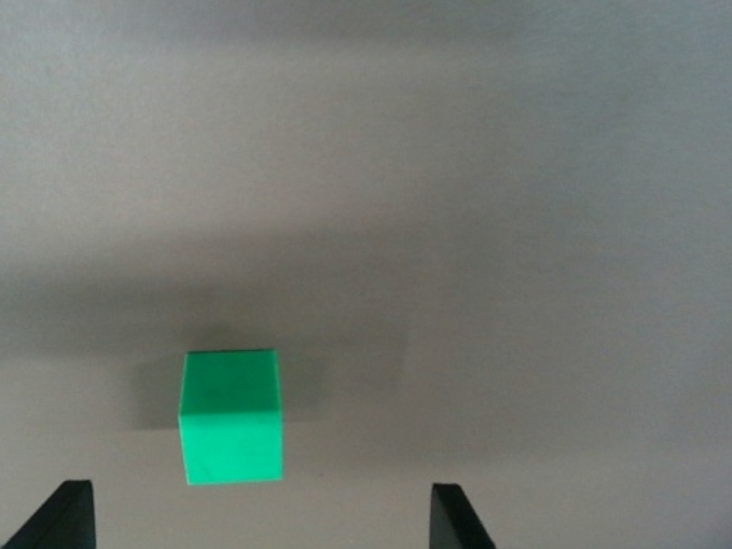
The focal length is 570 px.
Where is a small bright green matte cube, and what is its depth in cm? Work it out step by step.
Position in the image: (232, 418)
Opposite edges: (228, 352), (232, 483)
Apparent size = sqrt((232 - 228)^2 + (483 - 352)^2) = 131 px
Real size: about 4.4 cm
Depth = focal length * real size / apparent size = 570 * 4.4 / 131 = 19.1 cm
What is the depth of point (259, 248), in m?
0.184
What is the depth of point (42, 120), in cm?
15.8
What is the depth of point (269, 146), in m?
0.167
